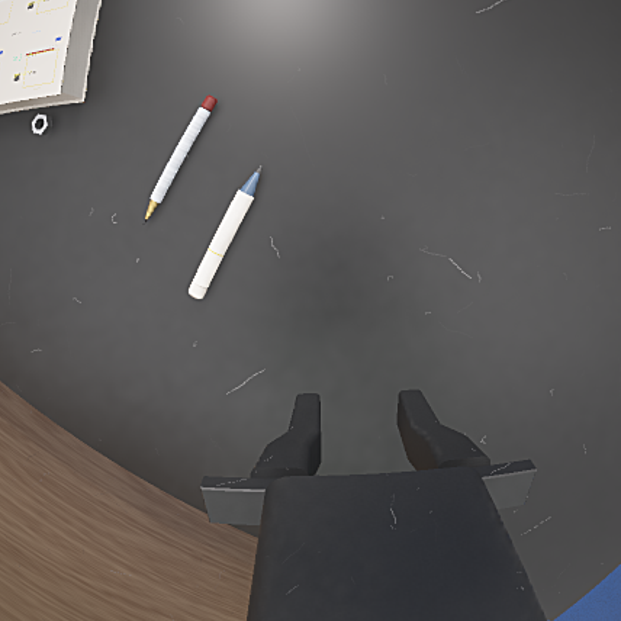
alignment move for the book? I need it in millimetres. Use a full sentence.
To face the book head-on, the hand should translate 212 mm left and 201 mm up.
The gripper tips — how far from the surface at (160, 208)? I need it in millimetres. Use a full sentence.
Measured from the fingertips, the surface at (160, 208) is 167 mm away.
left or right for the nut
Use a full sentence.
Horizontally, the nut is offset from the gripper to the left.
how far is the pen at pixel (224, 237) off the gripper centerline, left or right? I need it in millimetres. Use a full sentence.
The left/right displacement of the pen at pixel (224, 237) relative to the tool tip is 70 mm left.
